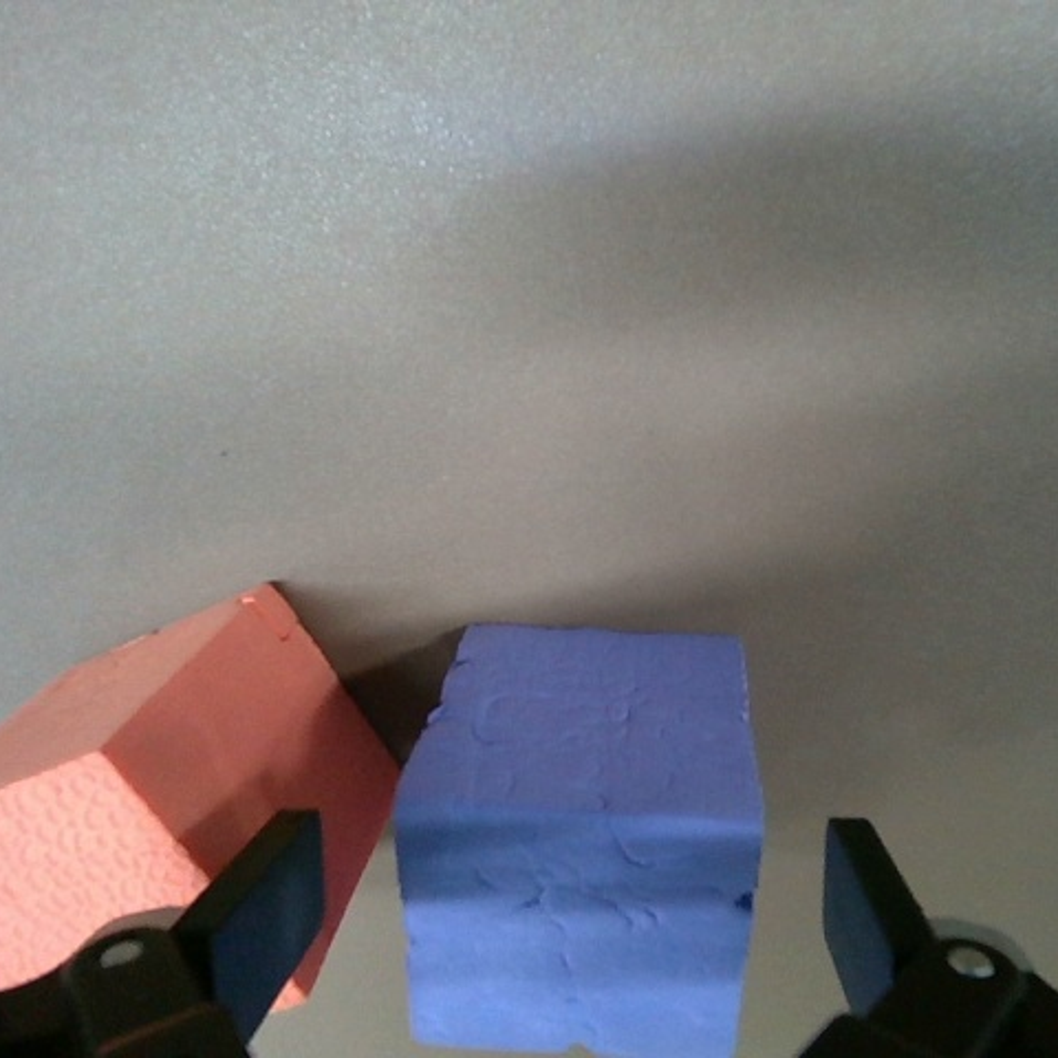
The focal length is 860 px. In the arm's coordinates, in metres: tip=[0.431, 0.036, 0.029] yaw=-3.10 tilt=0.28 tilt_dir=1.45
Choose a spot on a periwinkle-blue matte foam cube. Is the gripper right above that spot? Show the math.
Periwinkle-blue matte foam cube: pixel (580, 805)
Spot straight below the gripper: (574, 861)
Offset right in the picture ≈ 0.004 m
Offset up in the picture ≈ 0.027 m
Picture right, in the arm's axes = (cos(yaw), sin(yaw)) = (cos(-3.10), sin(-3.10)) = (-0.999, -0.042)
Picture up, in the arm's axes = (-sin(yaw), cos(yaw)) = (0.042, -0.999)
Move = offset right × picture right + offset up × picture up = 0.004 × (-0.999, -0.042) + 0.027 × (0.042, -0.999) = (-0.003, -0.027) m
Goal = tip + move = (0.431, 0.036) + (-0.003, -0.027) = (0.428, 0.009) m
Distance to move = √((-0.003)² + (-0.027)²) = 0.027 m
Lined up (within 0.02 m)? 0.027 ≥ 0.02, so no
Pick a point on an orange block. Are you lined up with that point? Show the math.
Orange block: pixel (115, 794)
Spot straight below the gripper: (574, 861)
Offset right in the picture ≈ -0.069 m
Offset up in the picture ≈ 0.033 m
Picture right, in the arm's axes = (cos(yaw), sin(yaw)) = (cos(-3.10), sin(-3.10)) = (-0.999, -0.042)
Picture up, in the arm's axes = (-sin(yaw), cos(yaw)) = (0.042, -0.999)
Move = offset right × picture right + offset up × picture up = -0.069 × (-0.999, -0.042) + 0.033 × (0.042, -0.999) = (0.070, -0.030) m
Goal = tip + move = (0.431, 0.036) + (0.070, -0.030) = (0.501, 0.006) m
Distance to move = √(0.070² + (-0.030)²) = 0.076 m
Lined up (within 0.02 m)? 0.076 ≥ 0.02, so no
